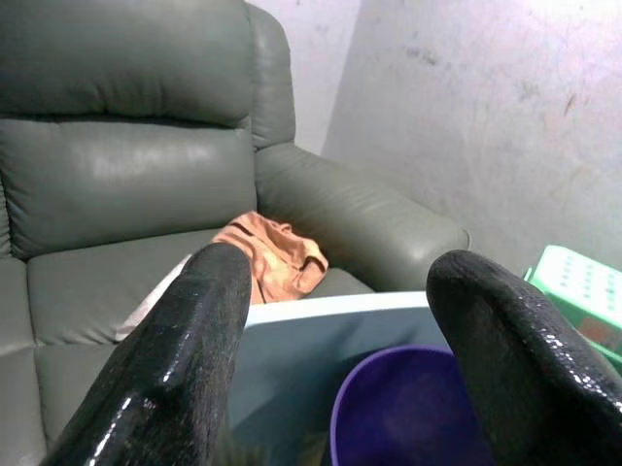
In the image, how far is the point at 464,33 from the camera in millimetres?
1099

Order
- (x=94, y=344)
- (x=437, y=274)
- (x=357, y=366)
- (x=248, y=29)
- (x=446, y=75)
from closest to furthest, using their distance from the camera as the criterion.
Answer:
(x=437, y=274)
(x=357, y=366)
(x=94, y=344)
(x=248, y=29)
(x=446, y=75)

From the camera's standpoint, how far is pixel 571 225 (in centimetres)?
95.2

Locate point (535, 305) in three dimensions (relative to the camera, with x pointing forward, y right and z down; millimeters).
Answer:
(69, 39, 13)

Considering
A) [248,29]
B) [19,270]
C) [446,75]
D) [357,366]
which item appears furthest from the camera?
[446,75]

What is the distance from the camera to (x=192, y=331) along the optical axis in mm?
63

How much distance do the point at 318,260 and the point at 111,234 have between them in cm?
43.6

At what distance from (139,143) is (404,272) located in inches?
24.44

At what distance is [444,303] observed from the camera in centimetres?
9.7

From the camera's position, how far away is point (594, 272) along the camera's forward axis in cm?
78.9

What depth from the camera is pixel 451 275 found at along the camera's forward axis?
93 mm

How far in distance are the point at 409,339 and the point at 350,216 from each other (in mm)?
428

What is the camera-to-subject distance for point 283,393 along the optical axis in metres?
0.431

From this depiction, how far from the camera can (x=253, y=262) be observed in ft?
2.647

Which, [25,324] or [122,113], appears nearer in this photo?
[25,324]

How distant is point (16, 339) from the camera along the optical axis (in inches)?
21.79

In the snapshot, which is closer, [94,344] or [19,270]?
[94,344]

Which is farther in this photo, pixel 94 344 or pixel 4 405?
pixel 94 344

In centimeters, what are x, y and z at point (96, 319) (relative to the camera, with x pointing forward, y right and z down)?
(60.7, -34.0, 13.5)

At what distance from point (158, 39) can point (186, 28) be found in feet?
0.209

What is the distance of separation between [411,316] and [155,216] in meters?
0.611

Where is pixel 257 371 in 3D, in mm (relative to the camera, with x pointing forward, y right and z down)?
(401, -60, 142)
